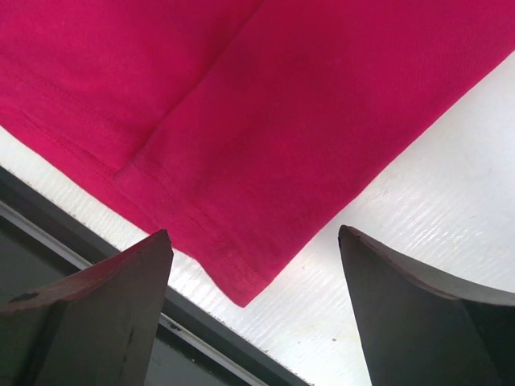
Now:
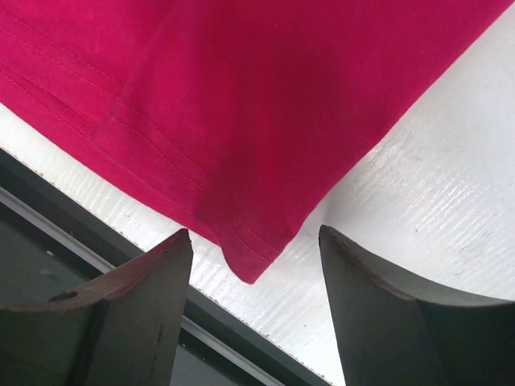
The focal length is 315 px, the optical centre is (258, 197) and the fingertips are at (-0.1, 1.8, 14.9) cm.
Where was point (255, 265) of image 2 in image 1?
[246, 291]
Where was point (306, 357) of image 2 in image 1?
[299, 369]
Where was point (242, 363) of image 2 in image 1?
[244, 376]
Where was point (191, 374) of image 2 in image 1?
[197, 384]
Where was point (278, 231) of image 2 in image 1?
[268, 264]
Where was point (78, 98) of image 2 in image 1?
[109, 154]
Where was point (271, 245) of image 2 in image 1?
[260, 275]
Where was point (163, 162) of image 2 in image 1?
[169, 201]
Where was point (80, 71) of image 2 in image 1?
[113, 134]
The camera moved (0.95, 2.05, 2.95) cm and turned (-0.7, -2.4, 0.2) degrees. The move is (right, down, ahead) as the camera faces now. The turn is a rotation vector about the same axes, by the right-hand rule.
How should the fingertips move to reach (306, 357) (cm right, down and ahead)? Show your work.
In image 1: (299, 369)
Lens distortion: small
Without the rotation = (299, 369) rotated by (0.7, 2.4, -0.2) degrees = (313, 365)
Shift in y = 365 - 357 = 8 px, too small to triangulate
Depth ~ 18.6 cm
Right of the camera = (x - centre x) * depth / focal length = (306 - 258) * 18.6 / 315 = 2.8 cm
Down from the camera = (y - centre y) * depth / focal length = (357 - 197) * 18.6 / 315 = 9.4 cm
From the fingertips = (right, down, depth) - fingertips = (2.8, 9.4, 18.6) - (-0.1, 1.8, 14.9) = (2.9, 7.6, 3.7) cm
Would closing now pinch that exact spot? no
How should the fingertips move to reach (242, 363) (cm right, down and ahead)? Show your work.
In image 1: (244, 376)
Lens distortion: small
Without the rotation = (244, 376) rotated by (0.7, 2.4, -0.2) degrees = (258, 371)
Shift in x = 258 - 242 = 16 px
Pixels from centre = 258 - 258 = 0 px
Depth = (focal length * move right - pixels from centre * move ahead) / shift = (315 * 0.95 - 0 * 2.95) / 16 = (299.25 - 0) / 16 = 299.25 / 16 = 18.7 cm
Right of the camera ~ -0.9 cm
Down from the camera ~ 10.0 cm
From the fingertips = (right, down, depth) - fingertips = (-0.9, 10.0, 18.7) - (-0.1, 1.8, 14.9) = (-0.8, 8.2, 3.8) cm
Would closing now pinch that exact spot? no
